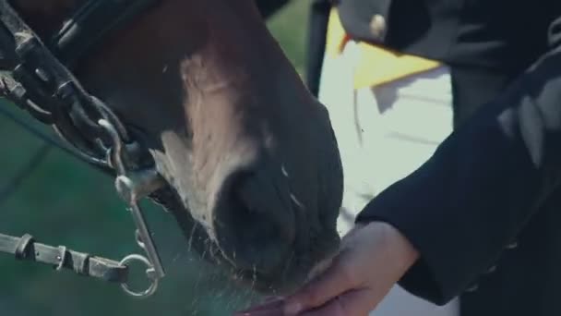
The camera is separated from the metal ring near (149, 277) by 131.4 cm.
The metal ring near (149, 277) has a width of 3.4 cm.
